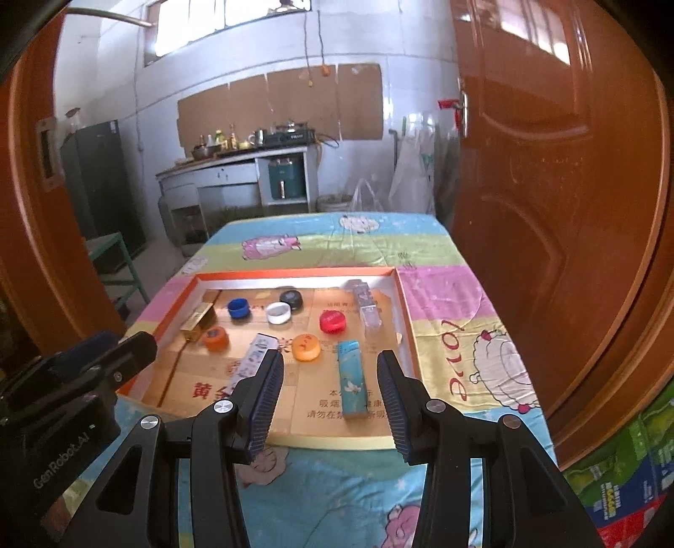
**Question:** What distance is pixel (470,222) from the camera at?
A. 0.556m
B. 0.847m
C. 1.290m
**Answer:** B.

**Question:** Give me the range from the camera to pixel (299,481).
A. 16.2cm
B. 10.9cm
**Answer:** A.

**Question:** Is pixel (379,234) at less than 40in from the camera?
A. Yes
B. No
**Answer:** A.

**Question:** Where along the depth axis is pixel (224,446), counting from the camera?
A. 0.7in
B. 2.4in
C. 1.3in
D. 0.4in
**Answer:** B.

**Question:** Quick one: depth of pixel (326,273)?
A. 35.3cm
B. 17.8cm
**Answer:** A.

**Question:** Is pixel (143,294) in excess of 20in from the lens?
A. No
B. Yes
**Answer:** B.

